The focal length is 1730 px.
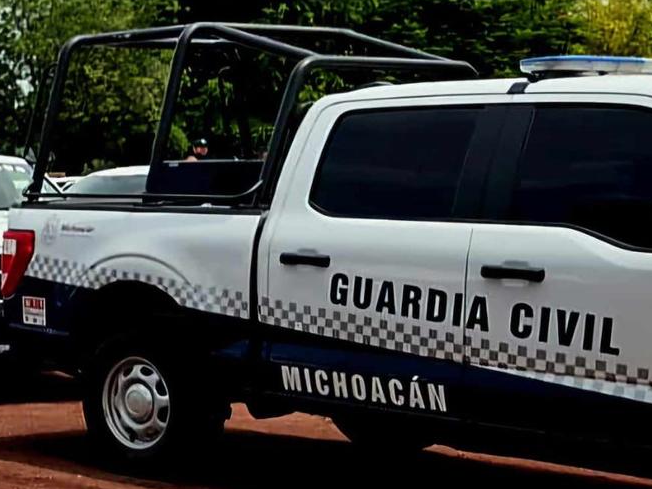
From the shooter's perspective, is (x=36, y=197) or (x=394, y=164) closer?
(x=394, y=164)

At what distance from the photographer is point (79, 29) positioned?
162ft

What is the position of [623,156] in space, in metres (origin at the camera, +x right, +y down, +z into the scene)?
(1.16, -0.34, 6.78)

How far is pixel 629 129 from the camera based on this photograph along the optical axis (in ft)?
22.3

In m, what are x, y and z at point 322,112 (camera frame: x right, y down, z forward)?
(-0.02, -0.62, 8.09)

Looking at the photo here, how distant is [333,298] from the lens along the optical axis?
7.68 meters

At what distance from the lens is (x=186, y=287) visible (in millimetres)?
8396

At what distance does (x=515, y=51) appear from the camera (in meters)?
60.2

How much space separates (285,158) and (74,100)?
135ft

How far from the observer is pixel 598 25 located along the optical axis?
72.7 meters

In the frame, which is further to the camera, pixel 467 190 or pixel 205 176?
pixel 205 176

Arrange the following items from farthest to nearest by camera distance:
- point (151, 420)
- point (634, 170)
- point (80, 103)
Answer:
point (80, 103)
point (151, 420)
point (634, 170)

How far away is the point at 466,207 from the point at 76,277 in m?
2.63

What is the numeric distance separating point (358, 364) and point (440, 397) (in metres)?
0.48

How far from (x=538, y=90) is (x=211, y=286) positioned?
1.98m

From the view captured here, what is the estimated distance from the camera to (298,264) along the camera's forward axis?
7.80 m

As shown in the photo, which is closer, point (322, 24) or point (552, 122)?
point (552, 122)

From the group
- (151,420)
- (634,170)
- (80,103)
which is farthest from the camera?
(80,103)

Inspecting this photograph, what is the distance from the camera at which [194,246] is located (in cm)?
836

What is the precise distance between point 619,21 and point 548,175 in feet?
223

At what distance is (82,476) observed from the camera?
8.65 metres

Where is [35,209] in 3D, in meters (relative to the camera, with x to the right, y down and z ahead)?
(-1.59, -0.19, 9.45)

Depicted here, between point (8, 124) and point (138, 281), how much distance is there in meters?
43.3
